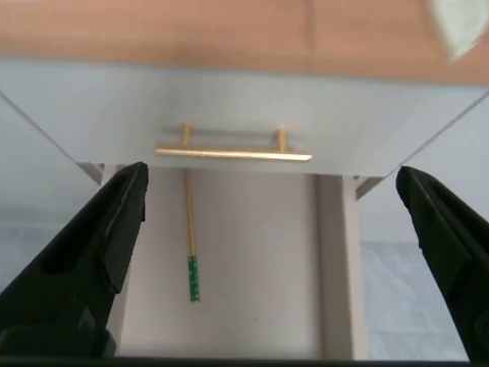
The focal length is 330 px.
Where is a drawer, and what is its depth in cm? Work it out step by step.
Position in the image: (112, 108)
Endpoints: (20, 108), (437, 132)
Apparent span = sqrt((437 - 20)^2 + (132 - 108)^2) = 418 px
True span: about 38.4 cm
Depth = focal length * true span / apparent span = 330 * 38.4 / 418 = 30.3 cm
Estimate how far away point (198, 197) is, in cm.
60.8
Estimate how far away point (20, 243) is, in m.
0.919
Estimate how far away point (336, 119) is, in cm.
30.9
